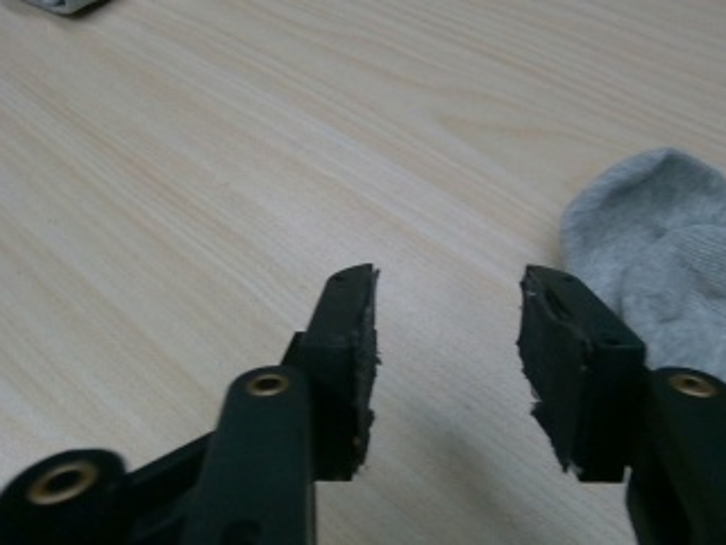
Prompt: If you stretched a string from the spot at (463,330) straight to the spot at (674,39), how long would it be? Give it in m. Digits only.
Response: 0.197

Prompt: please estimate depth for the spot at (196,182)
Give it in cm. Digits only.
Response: 18.7

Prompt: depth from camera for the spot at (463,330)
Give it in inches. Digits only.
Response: 5.8

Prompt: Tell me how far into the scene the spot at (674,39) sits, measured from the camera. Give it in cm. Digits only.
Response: 22.8

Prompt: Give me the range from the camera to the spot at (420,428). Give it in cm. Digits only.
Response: 13.2

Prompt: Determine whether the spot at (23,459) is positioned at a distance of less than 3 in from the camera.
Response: No.

